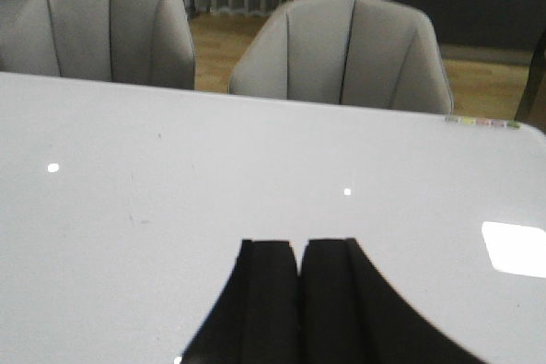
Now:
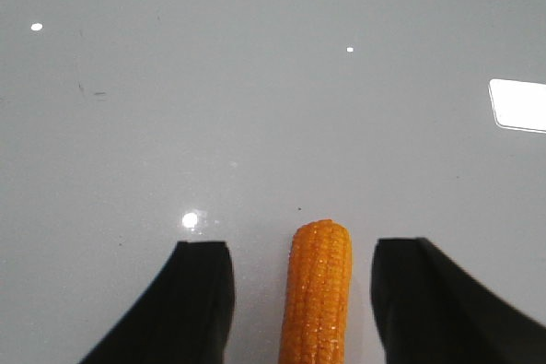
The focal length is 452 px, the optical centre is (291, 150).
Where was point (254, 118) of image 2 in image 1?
hidden
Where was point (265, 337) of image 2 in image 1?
out of view
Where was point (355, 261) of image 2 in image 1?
hidden
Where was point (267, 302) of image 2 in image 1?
out of view
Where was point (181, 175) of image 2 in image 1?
[207, 287]
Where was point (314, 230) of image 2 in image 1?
hidden
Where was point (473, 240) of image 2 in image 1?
hidden
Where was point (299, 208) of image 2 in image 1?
hidden
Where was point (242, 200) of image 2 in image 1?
hidden
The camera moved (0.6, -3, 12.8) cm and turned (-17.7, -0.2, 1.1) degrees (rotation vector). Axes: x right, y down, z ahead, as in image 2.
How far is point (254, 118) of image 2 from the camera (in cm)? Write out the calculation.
Match in image 1: hidden, so can't triangulate
Depth: about 44.0 cm
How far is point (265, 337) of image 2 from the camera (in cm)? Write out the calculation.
Match in image 1: out of view, so can't triangulate
Depth: about 31.0 cm
